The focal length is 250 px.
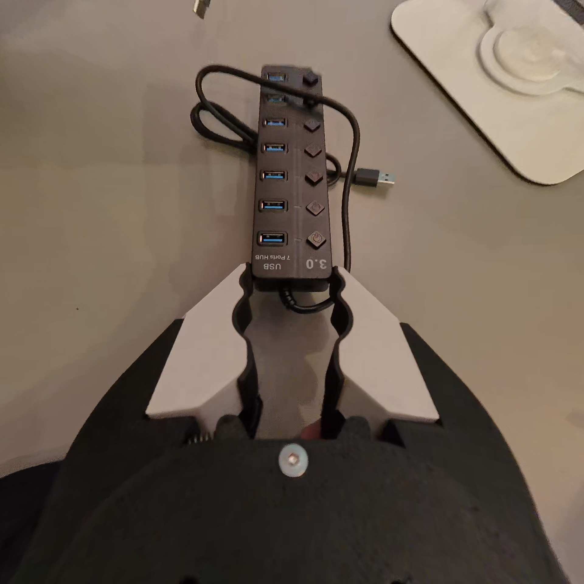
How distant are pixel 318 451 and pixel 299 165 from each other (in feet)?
0.508

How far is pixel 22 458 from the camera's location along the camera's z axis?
14.9 centimetres

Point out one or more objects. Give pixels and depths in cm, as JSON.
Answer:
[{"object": "black USB hub", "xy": [292, 177], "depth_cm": 15.3}, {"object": "grey table", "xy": [95, 158], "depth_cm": 19.8}]

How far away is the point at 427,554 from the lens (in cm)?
3.9

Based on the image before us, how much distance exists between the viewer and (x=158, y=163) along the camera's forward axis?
198mm

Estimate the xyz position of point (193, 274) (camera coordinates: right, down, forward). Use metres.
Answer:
(-0.072, -0.013, 0.179)

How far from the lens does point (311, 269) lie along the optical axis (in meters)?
0.134

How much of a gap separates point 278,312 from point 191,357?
0.101m

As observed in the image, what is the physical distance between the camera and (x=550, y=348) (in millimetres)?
174

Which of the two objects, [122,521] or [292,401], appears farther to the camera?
[292,401]

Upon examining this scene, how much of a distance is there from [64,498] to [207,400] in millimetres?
30

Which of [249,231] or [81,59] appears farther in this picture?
[81,59]

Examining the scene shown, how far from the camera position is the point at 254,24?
23.5cm

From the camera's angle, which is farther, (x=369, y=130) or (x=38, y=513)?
(x=369, y=130)

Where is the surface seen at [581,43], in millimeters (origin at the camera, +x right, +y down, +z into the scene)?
(276, -237, 234)

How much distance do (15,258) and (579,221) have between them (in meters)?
0.432

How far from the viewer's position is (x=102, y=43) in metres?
0.224

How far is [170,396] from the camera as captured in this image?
66mm
